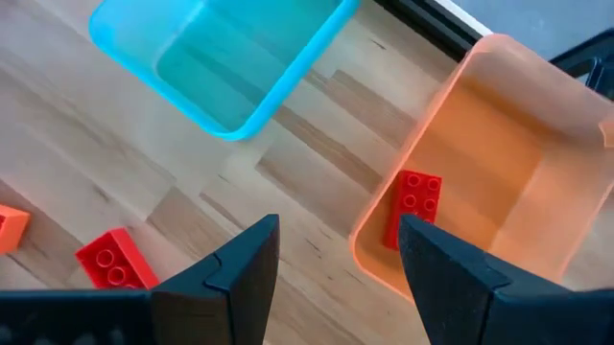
If you use the translucent orange bin at x=508, y=137 as a reference, is the red block at x=118, y=269 on the left or the right in the photo?
Answer: left
Which way, up or down in the image, would the translucent orange bin at x=508, y=137 have to slide to end up at the red block at x=118, y=269?
Answer: down
